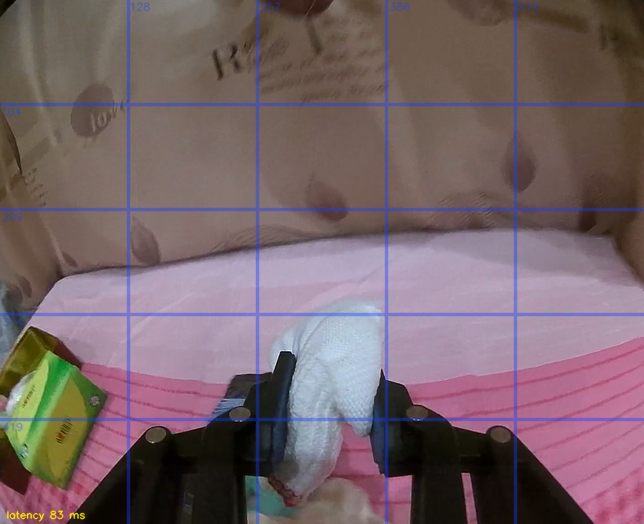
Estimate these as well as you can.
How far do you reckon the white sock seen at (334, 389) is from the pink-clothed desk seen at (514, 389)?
17.9 cm
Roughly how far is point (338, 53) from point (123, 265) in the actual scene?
47.0 cm
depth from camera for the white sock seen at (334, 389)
9.1 cm
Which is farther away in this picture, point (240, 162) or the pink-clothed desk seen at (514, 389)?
point (240, 162)
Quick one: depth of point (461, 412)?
17.0 cm
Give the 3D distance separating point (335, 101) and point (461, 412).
28.8 cm
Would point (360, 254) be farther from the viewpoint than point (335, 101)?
yes
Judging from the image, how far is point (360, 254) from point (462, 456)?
29.2 cm
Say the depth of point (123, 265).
42.2 cm
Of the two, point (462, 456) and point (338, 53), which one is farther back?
point (338, 53)
